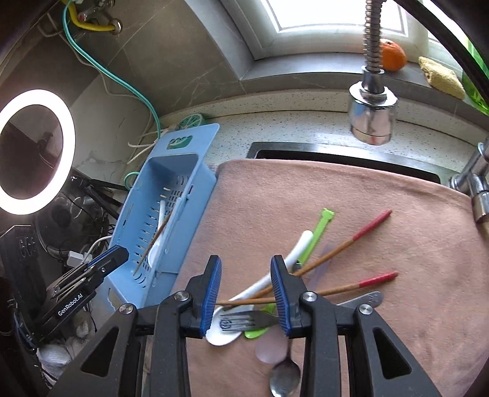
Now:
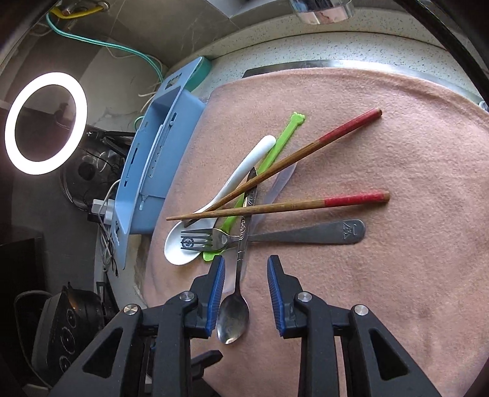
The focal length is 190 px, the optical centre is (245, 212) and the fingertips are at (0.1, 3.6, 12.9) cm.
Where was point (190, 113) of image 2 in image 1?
[204, 186]
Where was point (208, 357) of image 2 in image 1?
out of view
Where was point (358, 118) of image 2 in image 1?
[377, 219]
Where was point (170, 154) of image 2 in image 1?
[184, 229]
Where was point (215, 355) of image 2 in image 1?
out of view
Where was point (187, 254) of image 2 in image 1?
[227, 335]
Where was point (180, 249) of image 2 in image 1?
[220, 331]
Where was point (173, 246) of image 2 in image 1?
[213, 329]
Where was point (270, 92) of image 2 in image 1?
[297, 183]
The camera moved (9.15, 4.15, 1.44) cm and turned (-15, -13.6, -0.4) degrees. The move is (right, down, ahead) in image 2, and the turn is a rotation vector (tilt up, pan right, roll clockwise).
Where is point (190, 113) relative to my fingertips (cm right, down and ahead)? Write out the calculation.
In image 1: (204, 186)
Lens distortion: too large to triangulate
Depth by eye ≈ 26.0 cm
Right of the camera ≈ -8.8 cm
Down from the camera ≈ -15.6 cm
From the fingertips = (right, down, depth) - fingertips = (-8.8, -15.6, 26.0) - (0.1, 3.6, 12.9) = (-8.9, -19.2, 13.1) cm
Between the fingers? no
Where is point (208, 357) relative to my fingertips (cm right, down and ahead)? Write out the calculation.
In image 1: out of view, so can't triangulate
Depth by eye ≈ 11.7 cm
Right of the camera ≈ -3.0 cm
Down from the camera ≈ 11.7 cm
From the fingertips = (right, down, depth) - fingertips = (-3.0, 11.7, 11.7) - (0.1, 3.6, 12.9) = (-3.1, 8.1, -1.2) cm
Between the fingers? no
